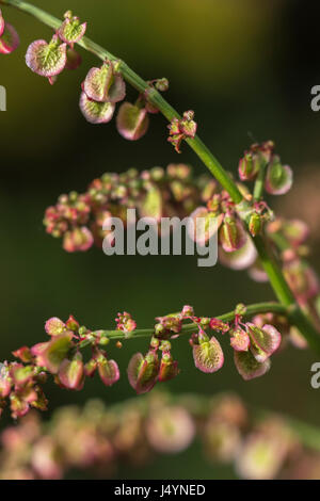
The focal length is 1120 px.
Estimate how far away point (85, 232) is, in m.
0.164
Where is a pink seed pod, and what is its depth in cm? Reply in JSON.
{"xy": [105, 84], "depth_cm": 14.0}
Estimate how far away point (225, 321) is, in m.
0.143
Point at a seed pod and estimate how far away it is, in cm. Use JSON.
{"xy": [143, 372], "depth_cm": 14.0}
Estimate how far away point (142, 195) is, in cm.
16.7
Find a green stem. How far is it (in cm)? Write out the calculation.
Position in the image: (191, 325)
Edge pixels: (80, 344), (287, 308)
Size in pixels = √((287 - 80)² + (344 - 308)²) = 210 px
True size ≈ 2.8 cm
Depth = focal length × true size / size in pixels = 1120 × 2.8 / 210 = 14.9 cm
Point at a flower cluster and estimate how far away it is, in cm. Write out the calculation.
Position in the image: (121, 198)
Edge pixels: (46, 226), (212, 181)
Size in pixels = √((212 - 46)² + (226 - 181)²) = 172 px
True size ≈ 2.6 cm
Depth = focal length × true size / size in pixels = 1120 × 2.6 / 172 = 16.9 cm
